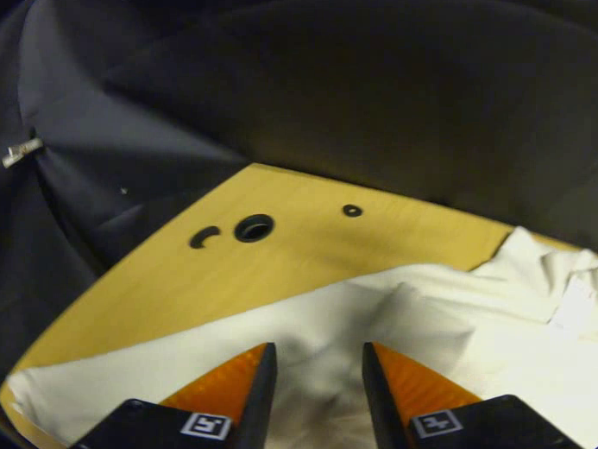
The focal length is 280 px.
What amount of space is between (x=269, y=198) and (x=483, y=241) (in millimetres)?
280

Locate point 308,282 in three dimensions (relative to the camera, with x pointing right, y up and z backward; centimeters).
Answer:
(0.9, -6.3, -26.0)

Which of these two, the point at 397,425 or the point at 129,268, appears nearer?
the point at 397,425

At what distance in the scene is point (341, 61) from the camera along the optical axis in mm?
191

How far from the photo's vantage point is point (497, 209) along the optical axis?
24.6 cm

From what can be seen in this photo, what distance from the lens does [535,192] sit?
0.19 meters

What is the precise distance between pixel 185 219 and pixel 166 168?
135mm

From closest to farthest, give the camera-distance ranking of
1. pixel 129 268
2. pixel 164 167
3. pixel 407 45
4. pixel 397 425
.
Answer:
pixel 397 425, pixel 407 45, pixel 129 268, pixel 164 167

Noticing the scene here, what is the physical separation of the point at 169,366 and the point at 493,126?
36.8 centimetres

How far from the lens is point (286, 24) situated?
6.54 inches

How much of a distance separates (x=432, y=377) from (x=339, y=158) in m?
0.28

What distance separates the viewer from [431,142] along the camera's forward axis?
8.88 inches

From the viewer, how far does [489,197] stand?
239 millimetres

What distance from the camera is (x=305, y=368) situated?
0.18 metres

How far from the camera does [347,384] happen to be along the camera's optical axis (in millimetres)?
161

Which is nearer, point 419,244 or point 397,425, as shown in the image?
point 397,425

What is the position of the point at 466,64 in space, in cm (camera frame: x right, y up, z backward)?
(11.4, 12.8, -13.6)

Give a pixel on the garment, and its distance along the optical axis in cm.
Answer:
[453,334], 16.1 cm
